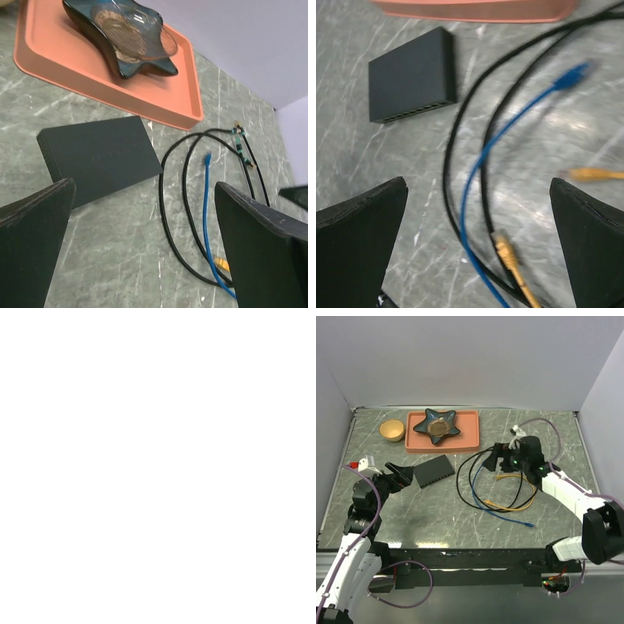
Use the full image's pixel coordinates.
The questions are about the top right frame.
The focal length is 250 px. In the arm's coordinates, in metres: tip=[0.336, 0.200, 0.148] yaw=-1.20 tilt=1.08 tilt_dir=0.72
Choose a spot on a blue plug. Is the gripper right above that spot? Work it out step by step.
Blue plug: at (572, 76)
Spot straight below the gripper: (555, 181)
Error right in the image: about 0.027 m
Error up in the image: about 0.102 m
Image right, in the arm's axes = (cos(yaw), sin(yaw)) = (cos(-1.20), sin(-1.20)) = (0.362, -0.932)
Image up, in the arm's axes = (-sin(yaw), cos(yaw)) = (0.932, 0.362)
Move = error right * image right + error up * image up = 0.027 * (0.362, -0.932) + 0.102 * (0.932, 0.362) = (0.105, 0.012) m
Target = tip + move = (0.336, 0.200) + (0.105, 0.012) = (0.441, 0.212) m
Distance to move = sqrt(0.105^2 + 0.012^2) = 0.106 m
Lined up (within 0.02 m)? 0.106 >= 0.02, so no
